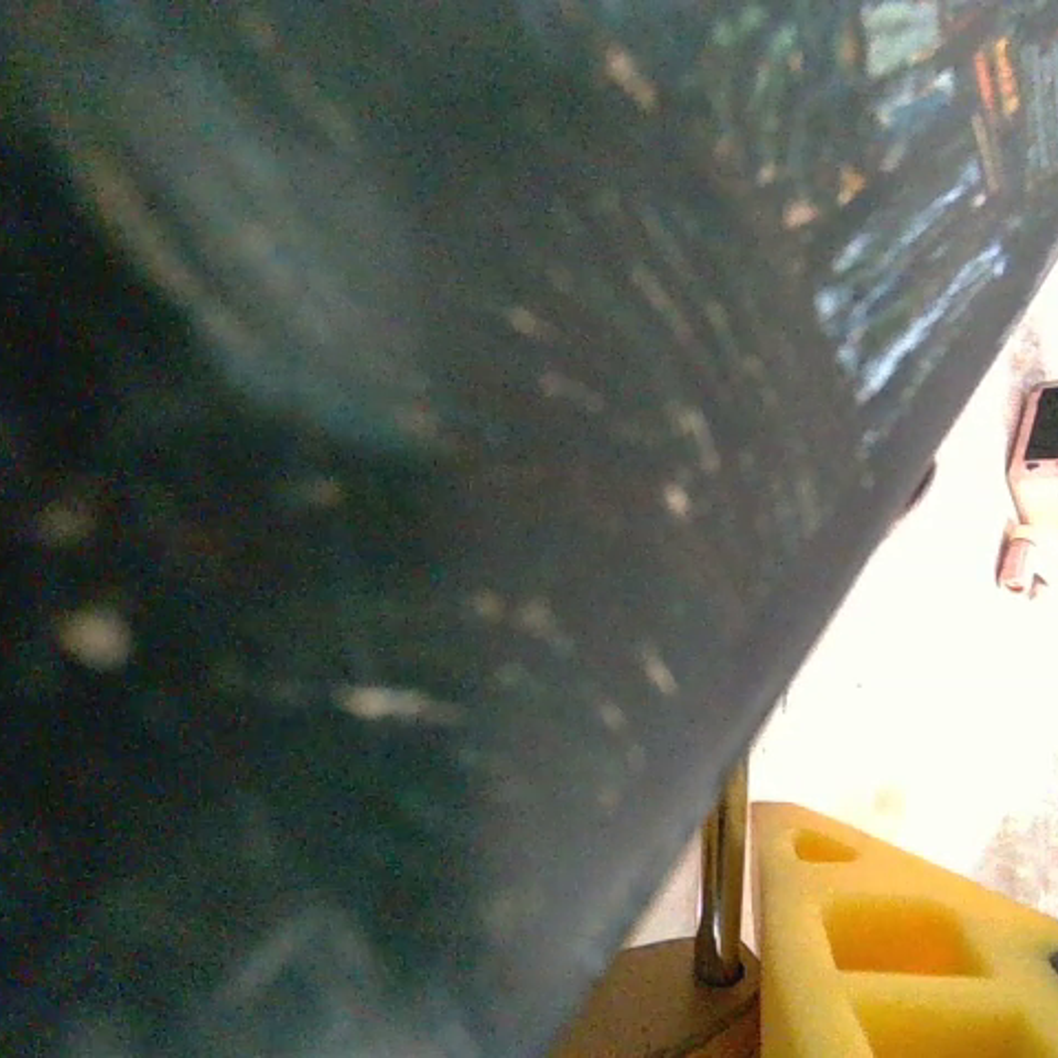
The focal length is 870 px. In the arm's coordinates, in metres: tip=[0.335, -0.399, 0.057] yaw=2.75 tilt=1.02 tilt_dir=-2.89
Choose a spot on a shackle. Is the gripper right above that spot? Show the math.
Shackle: at (724, 860)
Where the gripper would land: (381, 798)
Offset right in the image: about -0.001 m
Offset up in the image: about 0.002 m
Image right, in the arm's axes = (cos(yaw), sin(yaw)) = (cos(2.75), sin(2.75)) = (-0.924, 0.382)
Image up, in the arm's axes = (-sin(yaw), cos(yaw)) = (-0.382, -0.924)
Move = offset right * image right + offset up * image up = -0.001 * (-0.924, 0.382) + 0.002 * (-0.382, -0.924) = (0.000, -0.002) m
Goal = tip + move = (0.335, -0.399) + (0.000, -0.002) = (0.335, -0.401) m
Length of the move = sqrt(0.000^2 + (-0.002)^2) = 0.002 m
Lined up (within 0.02 m)? 0.002 < 0.02, so yes
